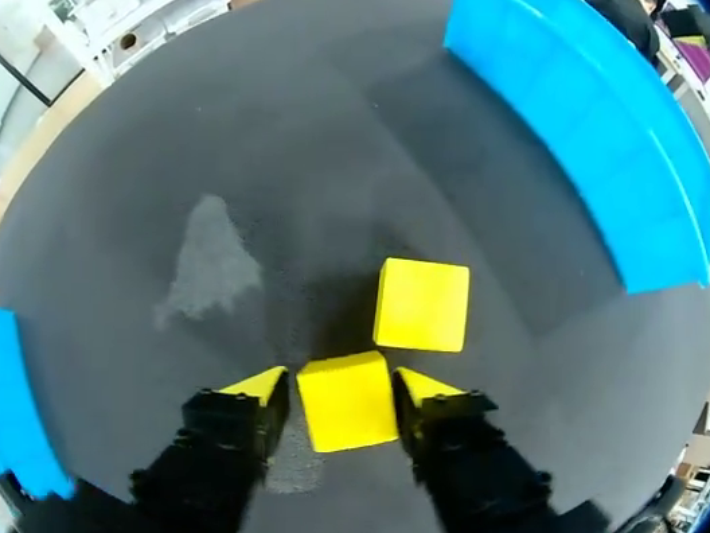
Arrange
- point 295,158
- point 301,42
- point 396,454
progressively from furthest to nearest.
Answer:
1. point 301,42
2. point 295,158
3. point 396,454

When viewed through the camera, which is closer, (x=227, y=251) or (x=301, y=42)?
(x=227, y=251)

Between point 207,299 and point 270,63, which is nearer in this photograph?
point 207,299

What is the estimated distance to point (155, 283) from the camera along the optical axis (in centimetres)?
12.5

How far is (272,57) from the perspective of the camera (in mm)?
157

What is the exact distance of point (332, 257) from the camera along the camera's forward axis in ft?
0.420

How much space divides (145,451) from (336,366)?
136 mm

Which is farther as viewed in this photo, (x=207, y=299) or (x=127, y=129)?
(x=127, y=129)

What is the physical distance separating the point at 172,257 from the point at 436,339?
132 millimetres

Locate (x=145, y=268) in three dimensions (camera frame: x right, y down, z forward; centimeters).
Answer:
(-11.6, 0.1, 12.6)

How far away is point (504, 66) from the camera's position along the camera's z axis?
0.406 ft

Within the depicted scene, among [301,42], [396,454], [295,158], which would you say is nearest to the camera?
[396,454]

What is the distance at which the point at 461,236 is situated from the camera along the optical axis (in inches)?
5.13

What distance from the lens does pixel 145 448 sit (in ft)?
0.345

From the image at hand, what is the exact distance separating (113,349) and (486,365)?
0.204m

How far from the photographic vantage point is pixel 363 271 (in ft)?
0.417

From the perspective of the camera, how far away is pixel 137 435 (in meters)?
0.107

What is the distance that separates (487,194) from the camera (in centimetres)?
13.5

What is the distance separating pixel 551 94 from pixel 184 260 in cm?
22.1

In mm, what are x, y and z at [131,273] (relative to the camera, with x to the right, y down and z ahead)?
(-128, 5, 126)

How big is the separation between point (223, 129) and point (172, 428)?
0.174m

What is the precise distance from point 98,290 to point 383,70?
0.233 metres

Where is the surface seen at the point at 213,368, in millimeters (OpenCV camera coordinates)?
(-67, 49, 117)
